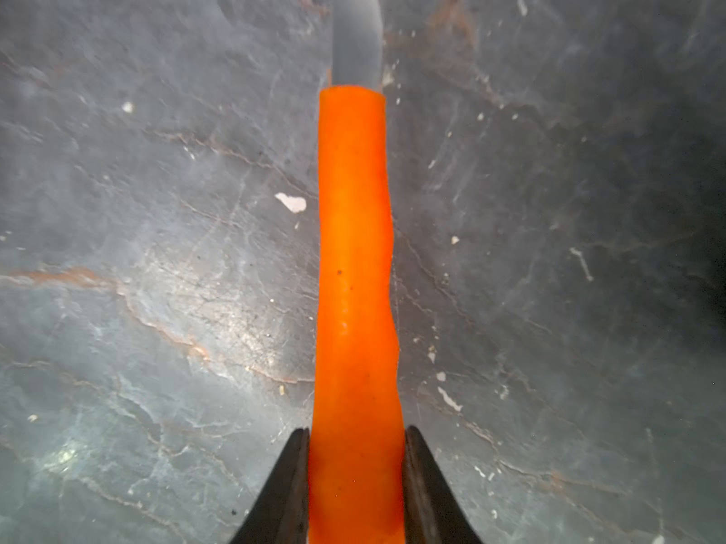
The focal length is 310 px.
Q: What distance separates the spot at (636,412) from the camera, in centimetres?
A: approximately 13.5 centimetres
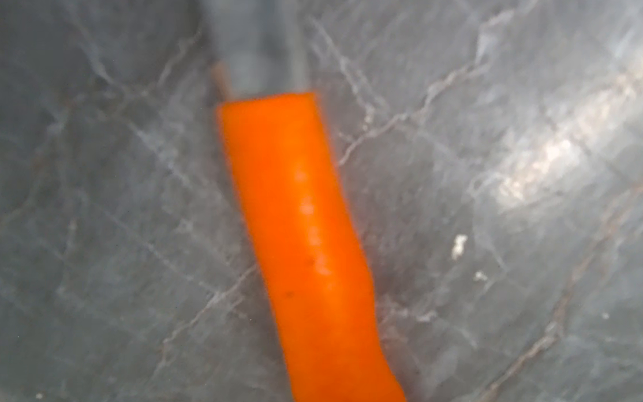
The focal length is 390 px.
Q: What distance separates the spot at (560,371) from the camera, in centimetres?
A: approximately 7.9 centimetres
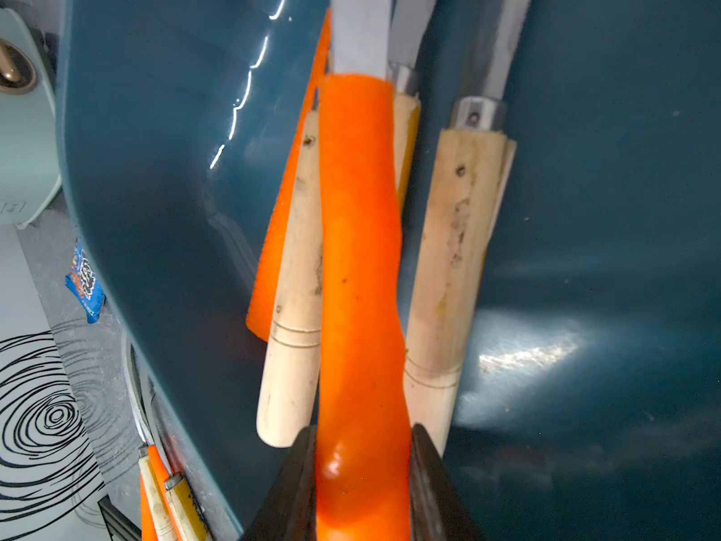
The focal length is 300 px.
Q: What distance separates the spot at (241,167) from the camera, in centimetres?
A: approximately 16.9 centimetres
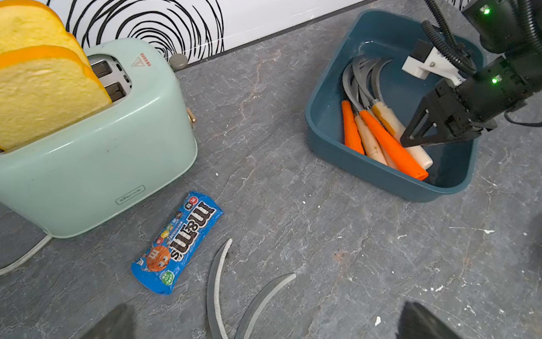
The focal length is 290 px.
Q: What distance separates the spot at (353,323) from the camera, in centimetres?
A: approximately 37.0 centimetres
